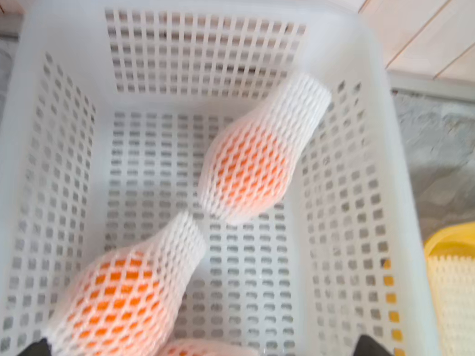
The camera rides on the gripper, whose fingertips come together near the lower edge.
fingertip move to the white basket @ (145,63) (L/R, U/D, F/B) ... left by 4.6 cm / up by 5.1 cm / forward by 21.1 cm
